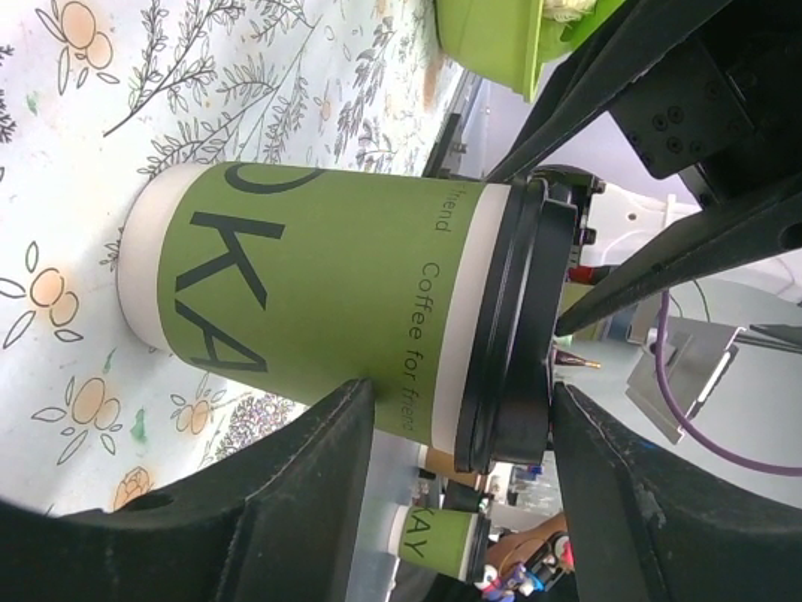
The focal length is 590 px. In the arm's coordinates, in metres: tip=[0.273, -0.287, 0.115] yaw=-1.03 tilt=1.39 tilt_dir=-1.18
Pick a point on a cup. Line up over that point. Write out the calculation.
Cup: at (290, 280)
Where the gripper would land: (280, 360)
Offset right in the image ≈ 0.015 m
Offset up in the image ≈ 0.017 m
Image right, in the arm's axes = (cos(yaw), sin(yaw)) = (cos(-1.03), sin(-1.03)) = (0.515, -0.857)
Image up, in the arm's axes = (-sin(yaw), cos(yaw)) = (0.857, 0.515)
Move = offset right * image right + offset up * image up = 0.015 * (0.515, -0.857) + 0.017 * (0.857, 0.515) = (0.022, -0.004) m
Target = tip + move = (0.273, -0.287) + (0.022, -0.004) = (0.295, -0.291) m
Distance to move = sqrt(0.022^2 + (-0.004)^2) = 0.022 m
Lined up before moving (within 0.02 m)? 0.022 >= 0.02, so no
